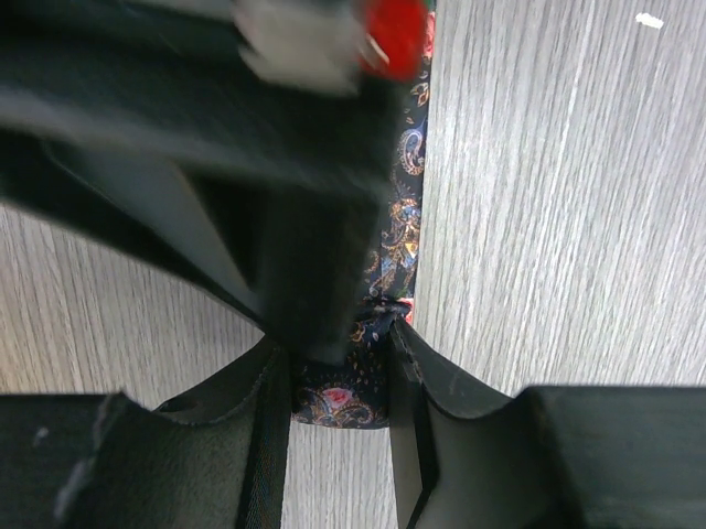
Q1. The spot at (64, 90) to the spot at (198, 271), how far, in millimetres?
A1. 47 mm

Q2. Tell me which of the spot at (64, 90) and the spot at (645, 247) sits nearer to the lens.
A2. the spot at (64, 90)

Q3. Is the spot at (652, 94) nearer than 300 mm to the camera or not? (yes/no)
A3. yes

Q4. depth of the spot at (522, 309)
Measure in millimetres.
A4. 159 mm

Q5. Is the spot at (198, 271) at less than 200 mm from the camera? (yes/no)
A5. yes

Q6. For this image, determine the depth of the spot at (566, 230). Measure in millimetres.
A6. 149 mm

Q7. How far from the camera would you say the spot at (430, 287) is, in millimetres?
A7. 154 mm

